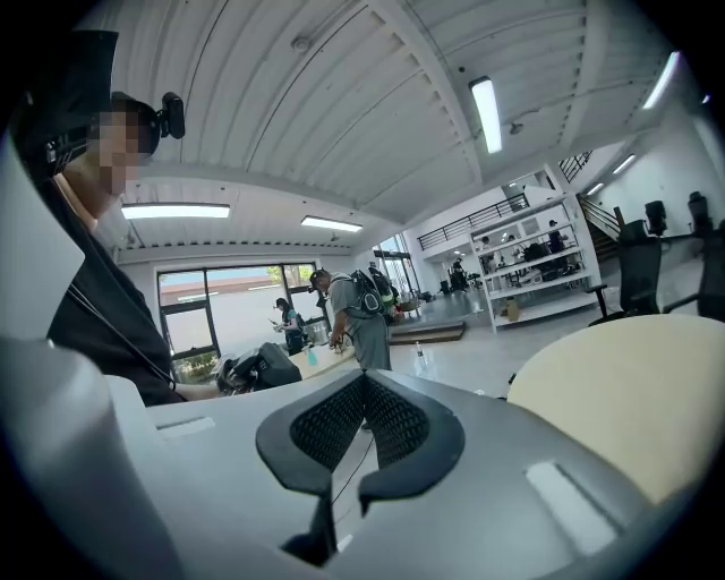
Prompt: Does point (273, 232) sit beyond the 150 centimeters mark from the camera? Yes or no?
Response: yes

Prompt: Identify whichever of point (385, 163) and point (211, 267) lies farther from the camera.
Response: point (211, 267)

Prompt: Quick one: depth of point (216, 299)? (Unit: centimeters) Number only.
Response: 271

